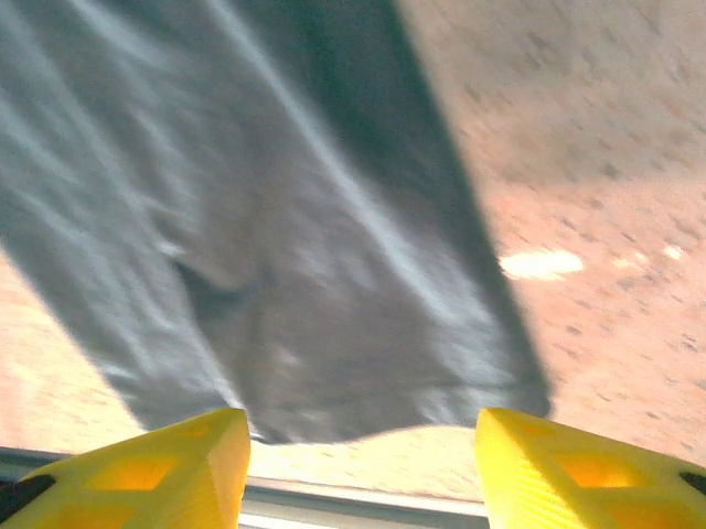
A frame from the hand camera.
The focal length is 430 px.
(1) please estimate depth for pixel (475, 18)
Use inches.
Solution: 4.7 inches
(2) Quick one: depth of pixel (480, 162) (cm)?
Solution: 13.6 centimetres
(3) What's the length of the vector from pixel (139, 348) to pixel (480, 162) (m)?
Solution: 0.198 metres
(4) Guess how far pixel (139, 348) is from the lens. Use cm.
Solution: 23.1 centimetres
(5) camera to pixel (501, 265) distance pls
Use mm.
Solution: 149 millimetres
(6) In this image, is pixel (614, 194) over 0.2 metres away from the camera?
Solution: No
